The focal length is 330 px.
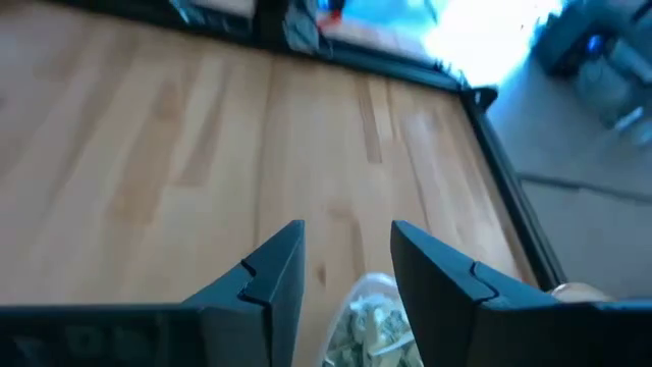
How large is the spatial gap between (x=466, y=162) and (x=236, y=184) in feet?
1.139

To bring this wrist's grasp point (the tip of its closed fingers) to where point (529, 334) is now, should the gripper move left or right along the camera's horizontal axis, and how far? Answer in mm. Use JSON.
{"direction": "right", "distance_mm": 20}

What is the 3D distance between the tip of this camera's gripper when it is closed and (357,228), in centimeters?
27.6

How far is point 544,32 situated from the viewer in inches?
121.70

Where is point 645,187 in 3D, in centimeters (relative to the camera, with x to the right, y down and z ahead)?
(227.7, 3.9, 232.6)

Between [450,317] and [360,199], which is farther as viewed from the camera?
[360,199]

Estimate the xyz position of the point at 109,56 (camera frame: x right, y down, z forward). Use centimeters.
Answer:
(-28.2, -16.5, 43.3)

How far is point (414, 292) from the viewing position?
0.089 meters

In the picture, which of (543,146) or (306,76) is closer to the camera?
(306,76)

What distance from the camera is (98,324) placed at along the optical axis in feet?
0.113

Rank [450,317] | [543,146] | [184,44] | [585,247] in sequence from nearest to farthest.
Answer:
1. [450,317]
2. [184,44]
3. [585,247]
4. [543,146]

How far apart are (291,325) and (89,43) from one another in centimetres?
51.6

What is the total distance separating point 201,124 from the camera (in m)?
0.408

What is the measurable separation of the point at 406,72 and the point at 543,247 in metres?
0.352

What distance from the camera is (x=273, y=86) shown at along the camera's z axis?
48.9 cm

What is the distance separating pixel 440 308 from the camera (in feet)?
0.244

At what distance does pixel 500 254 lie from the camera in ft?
1.374

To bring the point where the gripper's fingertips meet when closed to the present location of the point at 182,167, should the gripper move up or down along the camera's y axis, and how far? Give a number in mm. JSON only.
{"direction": "up", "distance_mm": 34}

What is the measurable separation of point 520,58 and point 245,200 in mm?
3505

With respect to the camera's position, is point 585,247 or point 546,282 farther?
point 585,247

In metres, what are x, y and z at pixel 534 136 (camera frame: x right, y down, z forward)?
(1.472, -0.318, 2.300)

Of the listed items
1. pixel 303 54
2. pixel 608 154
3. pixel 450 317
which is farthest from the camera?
pixel 608 154

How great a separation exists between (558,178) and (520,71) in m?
1.238

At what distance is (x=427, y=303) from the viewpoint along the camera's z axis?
81mm

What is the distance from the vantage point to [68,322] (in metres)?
0.034

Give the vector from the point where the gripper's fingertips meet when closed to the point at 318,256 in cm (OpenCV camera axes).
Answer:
(-1.6, 5.9, 23.8)

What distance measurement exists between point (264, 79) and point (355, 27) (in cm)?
25.5
